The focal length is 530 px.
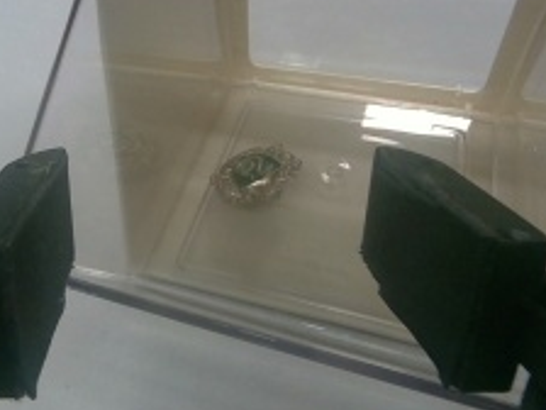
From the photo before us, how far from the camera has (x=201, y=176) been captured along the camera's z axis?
0.752ft

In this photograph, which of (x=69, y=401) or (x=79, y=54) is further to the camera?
(x=79, y=54)

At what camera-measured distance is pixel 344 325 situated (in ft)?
0.617

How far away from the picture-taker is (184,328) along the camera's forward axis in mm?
185

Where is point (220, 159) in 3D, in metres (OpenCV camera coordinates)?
(-0.024, -0.020, 0.237)

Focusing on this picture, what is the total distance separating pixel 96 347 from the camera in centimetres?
17.9

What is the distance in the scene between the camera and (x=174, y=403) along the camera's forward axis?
16.8 centimetres

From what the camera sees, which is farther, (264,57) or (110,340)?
(264,57)

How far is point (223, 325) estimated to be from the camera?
0.611ft

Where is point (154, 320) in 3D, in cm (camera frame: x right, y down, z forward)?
(-4.2, 4.1, 18.6)

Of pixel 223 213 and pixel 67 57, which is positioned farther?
pixel 67 57

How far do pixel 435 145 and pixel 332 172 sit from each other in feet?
0.156

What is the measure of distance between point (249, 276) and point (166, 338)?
3.8 centimetres

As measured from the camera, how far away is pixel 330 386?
175 millimetres

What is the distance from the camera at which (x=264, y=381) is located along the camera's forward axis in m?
0.175

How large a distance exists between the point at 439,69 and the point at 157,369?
0.206 metres

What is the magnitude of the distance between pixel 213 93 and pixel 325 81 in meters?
0.057

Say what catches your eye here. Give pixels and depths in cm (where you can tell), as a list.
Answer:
- clear plastic box (398, 142)
- small metallic trinket (254, 174): 23.1 cm
